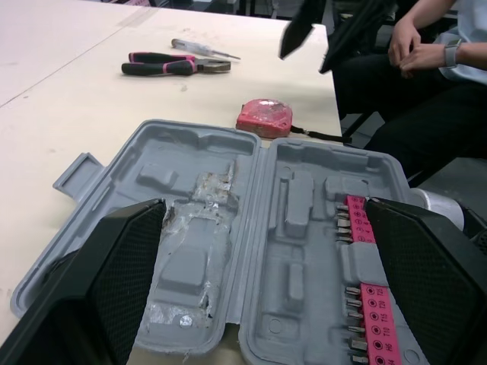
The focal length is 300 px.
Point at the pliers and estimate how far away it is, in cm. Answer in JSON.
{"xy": [146, 64], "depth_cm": 41.4}
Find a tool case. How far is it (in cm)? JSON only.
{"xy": [253, 255], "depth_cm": 19.7}
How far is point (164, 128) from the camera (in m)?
0.295
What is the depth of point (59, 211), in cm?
23.6
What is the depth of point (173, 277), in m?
0.190
